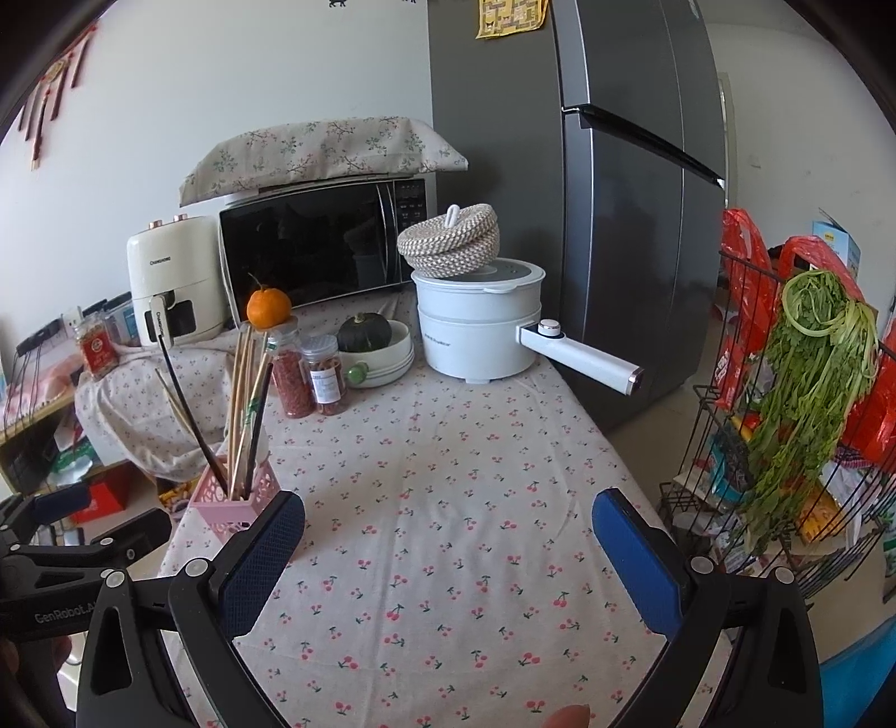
### To keep the long handle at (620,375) from colliding with the squash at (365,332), which sideways direction in the image should it not be moved, right or left? Return JSON.
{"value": "left"}

### Would denying that the squash is to the left of the long handle be a mistake? Return JSON.
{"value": "yes"}

### Which side of the image, right or left, is farther from the pink basket at (225,517)? Return JSON.
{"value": "right"}

